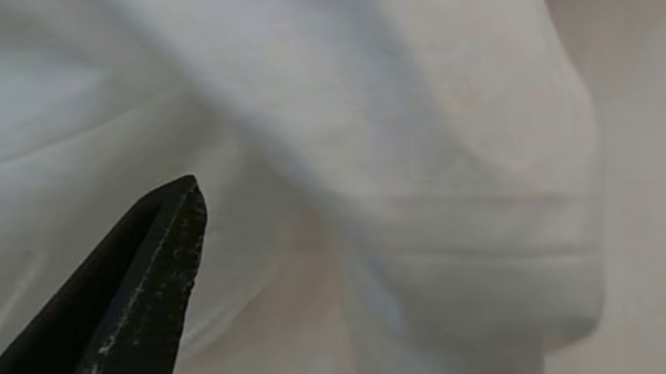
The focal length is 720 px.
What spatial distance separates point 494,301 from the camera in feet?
0.375

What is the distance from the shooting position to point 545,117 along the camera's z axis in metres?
0.113

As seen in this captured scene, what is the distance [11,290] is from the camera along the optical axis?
0.167 meters

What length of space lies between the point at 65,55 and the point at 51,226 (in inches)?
1.51

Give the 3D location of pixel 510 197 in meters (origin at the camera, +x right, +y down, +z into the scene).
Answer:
(0.028, 0.002, 0.109)

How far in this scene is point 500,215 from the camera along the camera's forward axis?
0.358 feet

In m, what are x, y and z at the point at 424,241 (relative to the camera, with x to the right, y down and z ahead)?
(0.014, 0.008, 0.109)

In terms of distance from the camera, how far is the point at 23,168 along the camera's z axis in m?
0.153

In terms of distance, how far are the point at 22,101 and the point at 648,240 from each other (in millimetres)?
187

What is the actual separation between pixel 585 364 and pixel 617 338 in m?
0.014

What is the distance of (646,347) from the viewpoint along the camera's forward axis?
21.8cm

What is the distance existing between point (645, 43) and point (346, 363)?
0.160 meters

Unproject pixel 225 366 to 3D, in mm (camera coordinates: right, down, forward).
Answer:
(-37, 63, 254)

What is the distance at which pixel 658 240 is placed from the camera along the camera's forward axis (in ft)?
0.746

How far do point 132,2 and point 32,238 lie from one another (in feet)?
0.231

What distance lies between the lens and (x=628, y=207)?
0.233 meters

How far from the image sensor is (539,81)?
113mm
